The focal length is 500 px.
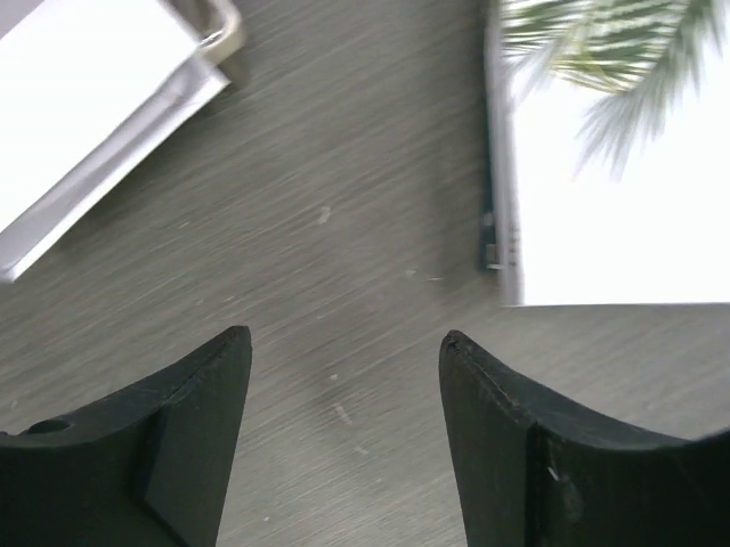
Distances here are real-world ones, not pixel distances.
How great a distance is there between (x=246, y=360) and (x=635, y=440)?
4.18 inches

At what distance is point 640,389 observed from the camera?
1.058ft

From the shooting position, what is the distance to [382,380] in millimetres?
332

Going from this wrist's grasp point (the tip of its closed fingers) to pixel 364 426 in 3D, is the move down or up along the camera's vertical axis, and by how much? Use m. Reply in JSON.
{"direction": "down", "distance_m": 0.082}

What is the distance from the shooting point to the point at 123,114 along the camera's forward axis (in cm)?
25.4

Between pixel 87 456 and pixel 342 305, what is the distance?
0.927 feet

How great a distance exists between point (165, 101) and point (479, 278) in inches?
8.76

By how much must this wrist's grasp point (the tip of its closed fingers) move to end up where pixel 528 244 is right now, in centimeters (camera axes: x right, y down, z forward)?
(8.4, -3.4, 8.6)

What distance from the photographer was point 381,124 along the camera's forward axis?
14.03 inches

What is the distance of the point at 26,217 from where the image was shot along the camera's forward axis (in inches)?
10.03

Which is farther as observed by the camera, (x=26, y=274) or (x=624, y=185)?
(x=26, y=274)

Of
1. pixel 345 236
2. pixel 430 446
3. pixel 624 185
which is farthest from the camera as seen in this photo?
pixel 345 236

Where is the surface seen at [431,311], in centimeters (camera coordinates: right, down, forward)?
(4.5, 2.6, 33.6)

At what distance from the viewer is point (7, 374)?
0.34 metres

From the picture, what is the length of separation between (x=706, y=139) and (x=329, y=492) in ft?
0.96

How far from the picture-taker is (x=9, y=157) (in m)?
0.25

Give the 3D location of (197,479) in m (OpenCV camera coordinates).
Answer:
(-0.034, 0.042, 0.100)

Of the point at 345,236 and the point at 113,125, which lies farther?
the point at 345,236

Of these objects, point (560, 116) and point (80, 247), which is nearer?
point (560, 116)

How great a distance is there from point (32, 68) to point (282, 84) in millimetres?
160

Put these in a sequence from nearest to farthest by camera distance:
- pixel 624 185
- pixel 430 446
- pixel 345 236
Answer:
pixel 624 185
pixel 430 446
pixel 345 236

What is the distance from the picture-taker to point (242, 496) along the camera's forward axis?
325 mm

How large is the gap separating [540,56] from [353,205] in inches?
6.04

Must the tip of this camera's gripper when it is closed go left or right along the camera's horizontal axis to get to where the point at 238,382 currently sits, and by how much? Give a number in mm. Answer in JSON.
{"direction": "left", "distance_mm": 28}

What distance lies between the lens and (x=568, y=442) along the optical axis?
0.06 metres

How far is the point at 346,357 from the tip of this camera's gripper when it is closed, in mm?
190

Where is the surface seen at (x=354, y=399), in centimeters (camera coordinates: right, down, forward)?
(-0.7, 8.5, 33.1)
